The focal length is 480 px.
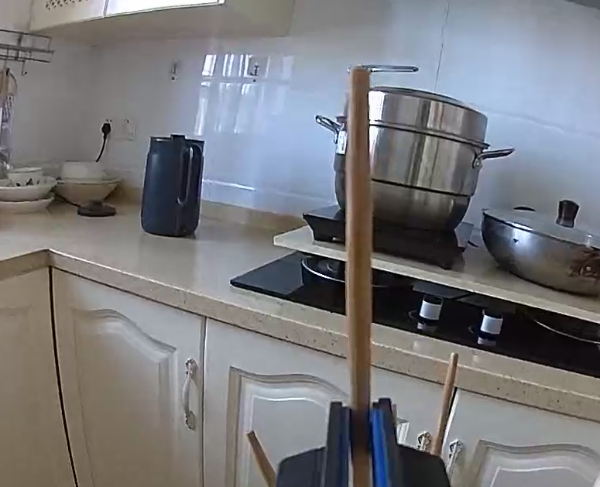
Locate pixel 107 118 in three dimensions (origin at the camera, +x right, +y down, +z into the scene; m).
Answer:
(-0.680, -0.449, 1.544)

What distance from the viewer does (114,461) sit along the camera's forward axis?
3.153 feet

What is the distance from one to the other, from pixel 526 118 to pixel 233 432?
0.96 m

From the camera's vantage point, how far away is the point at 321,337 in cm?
68.3

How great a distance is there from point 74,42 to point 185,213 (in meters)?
0.85

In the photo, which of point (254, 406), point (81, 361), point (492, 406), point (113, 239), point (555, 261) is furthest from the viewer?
point (113, 239)

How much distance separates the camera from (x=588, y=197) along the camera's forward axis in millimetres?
1006

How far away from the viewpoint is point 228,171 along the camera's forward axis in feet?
4.59

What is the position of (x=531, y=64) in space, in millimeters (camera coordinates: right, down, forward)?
(550, -456, 1016)

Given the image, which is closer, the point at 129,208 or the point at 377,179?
the point at 377,179

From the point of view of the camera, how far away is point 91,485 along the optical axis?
1027mm

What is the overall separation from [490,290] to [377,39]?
0.77 meters

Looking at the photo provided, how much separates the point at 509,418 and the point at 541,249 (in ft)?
0.93

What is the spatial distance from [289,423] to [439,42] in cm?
95.7

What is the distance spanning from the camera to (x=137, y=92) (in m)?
1.48

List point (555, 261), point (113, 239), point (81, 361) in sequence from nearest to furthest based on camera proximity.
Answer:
point (555, 261) → point (81, 361) → point (113, 239)

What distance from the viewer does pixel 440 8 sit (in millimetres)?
1082

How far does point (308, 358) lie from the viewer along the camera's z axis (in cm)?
70.3

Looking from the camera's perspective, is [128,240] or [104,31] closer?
[128,240]

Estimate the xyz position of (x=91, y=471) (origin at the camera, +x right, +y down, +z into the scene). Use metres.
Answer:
(-0.540, 0.547, 1.017)

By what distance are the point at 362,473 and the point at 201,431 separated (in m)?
0.80

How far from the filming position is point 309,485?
0.08 m
